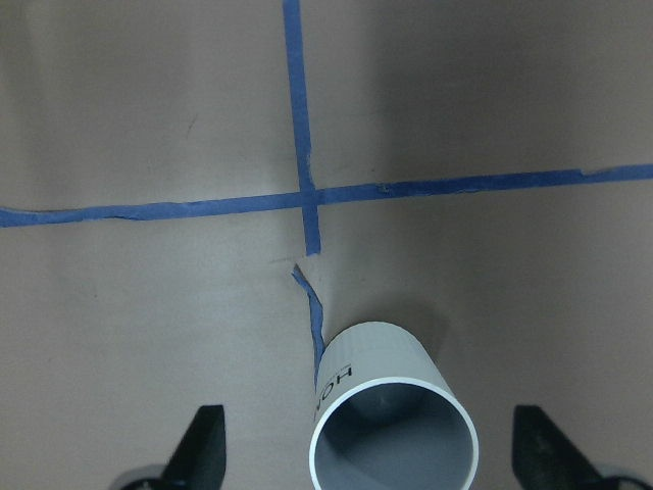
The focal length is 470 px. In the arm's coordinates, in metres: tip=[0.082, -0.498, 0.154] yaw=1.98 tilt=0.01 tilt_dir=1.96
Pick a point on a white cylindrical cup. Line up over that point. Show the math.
White cylindrical cup: at (392, 429)
Going straight down, the gripper lands at: (347, 307)
Gap right in the picture ≈ 0.027 m
Gap up in the picture ≈ -0.079 m
Picture right, in the arm's axes = (cos(yaw), sin(yaw)) = (cos(1.98), sin(1.98)) = (-0.398, 0.917)
Picture up, in the arm's axes = (-sin(yaw), cos(yaw)) = (-0.917, -0.398)
Move = gap right × picture right + gap up × picture up = 0.027 × (-0.398, 0.917) + (-0.079) × (-0.917, -0.398) = (0.062, 0.056) m
Target = tip + move = (0.082, -0.498) + (0.062, 0.056) = (0.144, -0.442) m
Length of the move = √(0.062² + 0.056²) = 0.084 m
Lined up before the move (within 0.02 m)? 0.084 ≥ 0.02, so no
